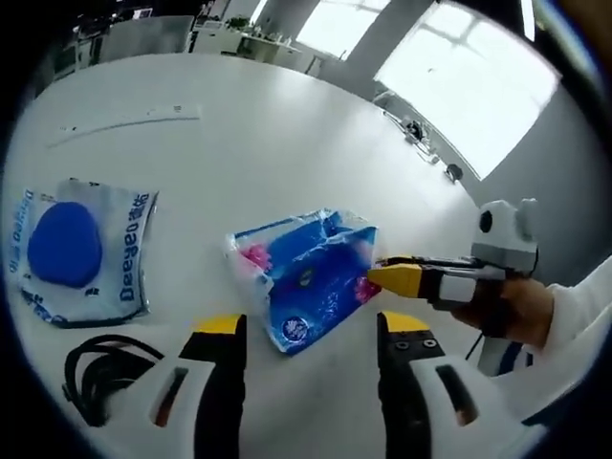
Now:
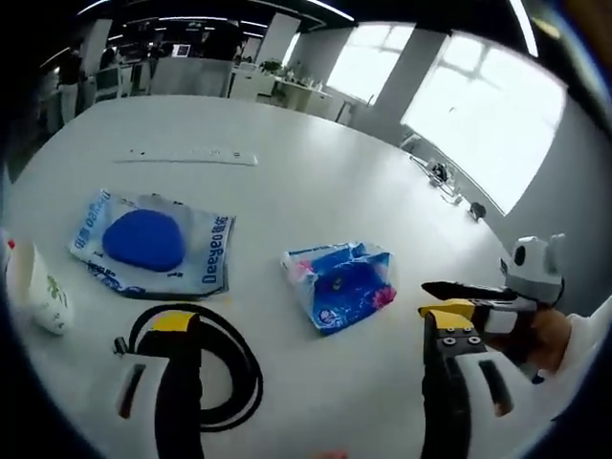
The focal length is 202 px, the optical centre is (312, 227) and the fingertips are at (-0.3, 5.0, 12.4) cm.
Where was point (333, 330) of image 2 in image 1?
[304, 345]
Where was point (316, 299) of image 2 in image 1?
[274, 310]
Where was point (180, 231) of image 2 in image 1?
[95, 225]
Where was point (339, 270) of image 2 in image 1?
[308, 260]
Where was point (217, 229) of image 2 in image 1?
[134, 214]
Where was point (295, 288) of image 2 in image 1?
[246, 290]
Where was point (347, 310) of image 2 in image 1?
[322, 312]
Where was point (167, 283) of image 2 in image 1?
[86, 305]
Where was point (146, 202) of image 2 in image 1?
[65, 192]
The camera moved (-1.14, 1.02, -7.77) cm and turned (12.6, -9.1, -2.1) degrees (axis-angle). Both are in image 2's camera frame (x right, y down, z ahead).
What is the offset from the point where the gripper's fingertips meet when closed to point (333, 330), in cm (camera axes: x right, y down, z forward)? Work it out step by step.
In image 1: (304, 345)
Lens distortion: noticeable, but triangulation still works here
Corrected for the turn = (304, 345) rotated by (-12.6, 9.1, 2.1) degrees = (332, 416)
Disparity in y = 416 - 330 = 86 px
Pixels from centre = 416 - 227 = 189 px
Depth = (focal length × move down - pixels from centre × move ahead) / disparity = (202 × 1.02 - 189 × (-7.77)) / 86 = (206.04 - (-1468.53)) / 86 = 1674.57 / 86 = 19.5 cm
Right of the camera ≈ 2.2 cm
Down from the camera ≈ 11.0 cm
Offset = (right, down, depth) - fingertips = (2.2, 11.0, 19.5) - (-0.3, 5.0, 12.4) = (2.5, 6.0, 7.1) cm
Between the fingers? no
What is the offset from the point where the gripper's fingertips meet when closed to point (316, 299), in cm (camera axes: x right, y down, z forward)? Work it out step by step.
In image 1: (274, 310)
Lens distortion: small
Corrected for the turn = (274, 310) rotated by (-12.6, 9.1, 2.1) degrees = (300, 365)
Disparity in y = 365 - 299 = 66 px
Pixels from centre = 365 - 227 = 138 px
Depth = (focal length × move down - pixels from centre × move ahead) / disparity = (202 × 1.02 - 138 × (-7.77)) / 66 = (206.04 - (-1072.26)) / 66 = 1278.3 / 66 = 19.4 cm
Right of the camera ≈ 0.4 cm
Down from the camera ≈ 7.3 cm
Offset = (right, down, depth) - fingertips = (0.4, 7.3, 19.4) - (-0.3, 5.0, 12.4) = (0.7, 2.3, 7.0) cm
Between the fingers? no
